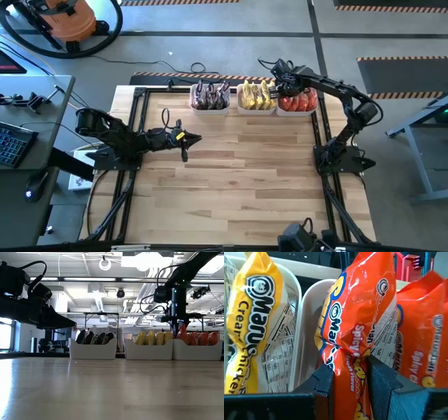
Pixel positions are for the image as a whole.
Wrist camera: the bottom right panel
Query: The red noodle packet at 357,317 is how far from point 414,402? (Unit: mm) Answer in JSON.
Result: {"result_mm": 47}
Query: What's the depth to the red noodle packet at 357,317? (Unit: mm) Answer in JSON.
Result: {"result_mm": 80}
Query: Could you work out the distance between point 374,364 and point 444,366? (Unit: mm) Answer in JSON.
Result: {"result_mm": 56}
Query: I'm trying to figure out how much farther back point 262,363 is than point 414,402. Any idea? (Unit: mm) Answer in JSON.
Result: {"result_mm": 60}
Query: Estimate the real-world distance between point 271,317 and point 251,296. (Unit: mm) Answer in JSON.
Result: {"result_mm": 16}
Query: Camera-to-point 356,386 range? (Unit: mm) Answer in JSON.
Result: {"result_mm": 80}
Query: Find the distance between point 374,364 and the camera. (Unit: mm) Answer in JSON.
Result: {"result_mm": 85}
